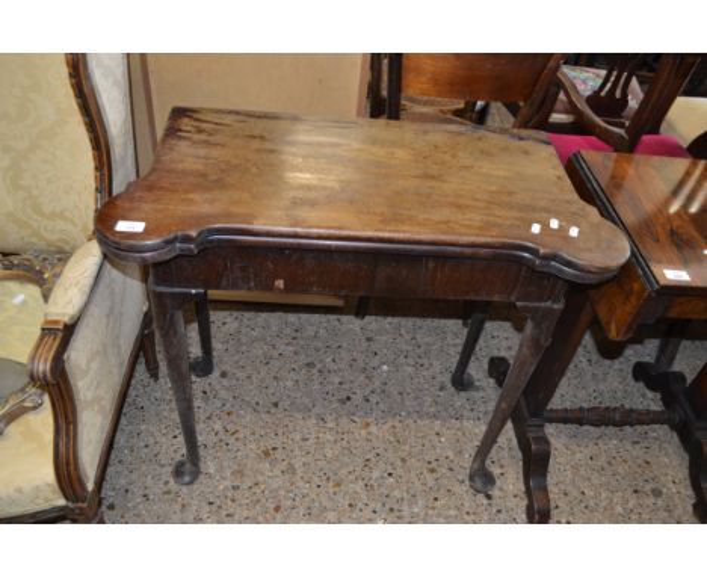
<question>Tell me how far into the scene the turned wooden leg at x=177, y=375 sits, measured from the camera.</question>
<answer>about 1.69 meters</answer>
<question>need distance the chair cushion at x=598, y=145 to the mahogany folding card table at x=355, y=225</question>
<answer>about 1.11 meters</answer>
<question>depth of the mahogany folding card table at x=355, y=225</question>
<answer>about 1.45 meters</answer>
<question>the depth at the chair cushion at x=598, y=145?</question>
<answer>about 2.32 meters</answer>
<question>Which of the table apron and the point at x=686, y=114 is at the greater distance from the camera?</question>
<answer>the point at x=686, y=114</answer>
<question>From the point at x=435, y=322, how far is the turned wooden leg at x=177, y=375?</question>
<answer>about 0.88 meters</answer>
